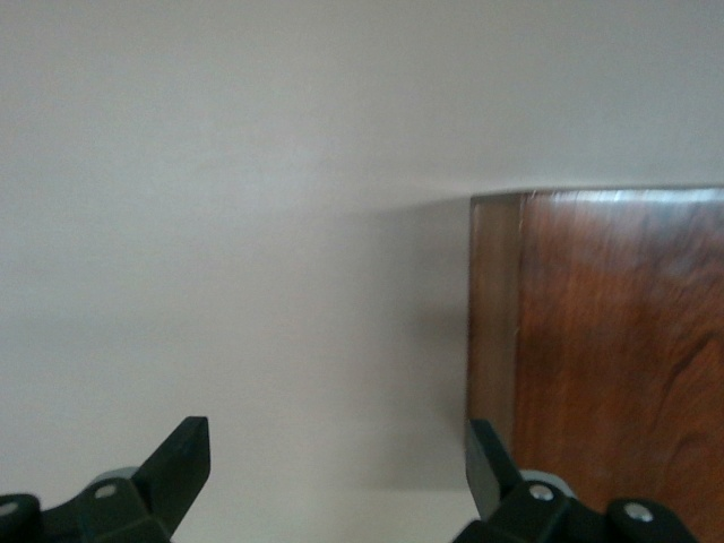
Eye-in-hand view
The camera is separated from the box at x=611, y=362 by 0.36 m.
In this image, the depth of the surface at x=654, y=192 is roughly 0.34 m.
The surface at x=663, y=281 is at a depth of 0.35 m.
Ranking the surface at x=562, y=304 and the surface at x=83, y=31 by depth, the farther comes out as the surface at x=83, y=31.
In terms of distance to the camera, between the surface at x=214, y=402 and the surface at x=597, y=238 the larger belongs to the surface at x=214, y=402.
